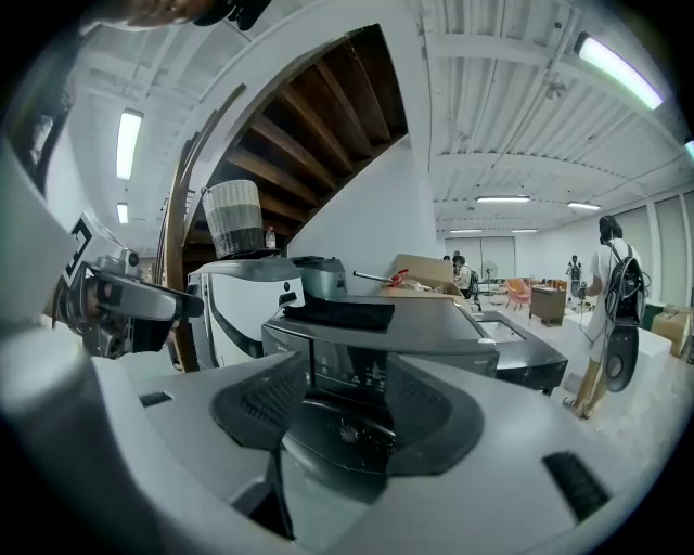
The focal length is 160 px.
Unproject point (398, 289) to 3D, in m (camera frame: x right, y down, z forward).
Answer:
(0.334, 0.098, 1.049)

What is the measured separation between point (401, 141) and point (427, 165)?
1.845 ft

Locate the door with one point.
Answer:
[344, 431]

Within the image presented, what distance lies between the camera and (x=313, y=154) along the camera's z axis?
1336 mm

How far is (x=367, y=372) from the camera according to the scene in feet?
1.001

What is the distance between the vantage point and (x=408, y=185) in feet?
5.378

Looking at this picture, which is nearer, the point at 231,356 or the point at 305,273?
the point at 231,356

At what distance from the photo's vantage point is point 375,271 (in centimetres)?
177.5

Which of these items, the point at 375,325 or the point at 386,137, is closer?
the point at 375,325

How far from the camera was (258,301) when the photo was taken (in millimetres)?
713

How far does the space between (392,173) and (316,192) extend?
35.74 inches

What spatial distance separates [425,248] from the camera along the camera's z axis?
172.2 cm

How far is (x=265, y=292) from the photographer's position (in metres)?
0.740

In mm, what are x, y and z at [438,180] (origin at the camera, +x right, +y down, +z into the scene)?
(1718, -1794, 2618)

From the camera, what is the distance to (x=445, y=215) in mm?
4353

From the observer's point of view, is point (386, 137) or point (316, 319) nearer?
point (316, 319)

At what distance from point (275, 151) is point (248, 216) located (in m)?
0.656

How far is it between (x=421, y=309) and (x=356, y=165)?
181.4 cm
